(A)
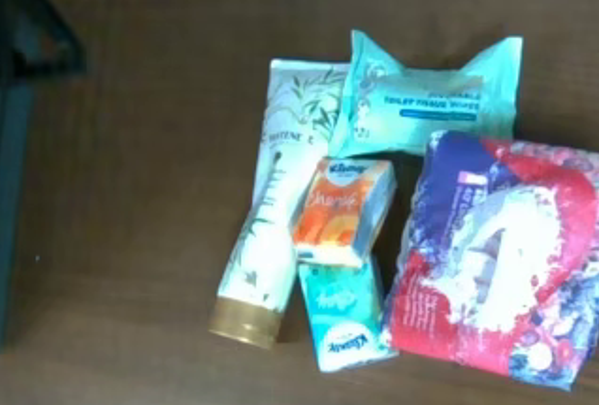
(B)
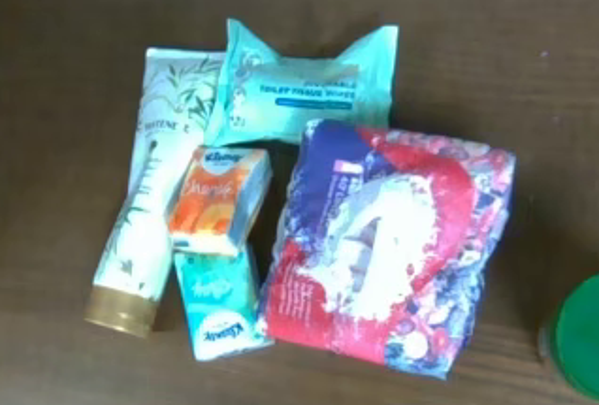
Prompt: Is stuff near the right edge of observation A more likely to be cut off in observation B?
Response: no

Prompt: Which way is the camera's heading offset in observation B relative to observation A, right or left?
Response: right

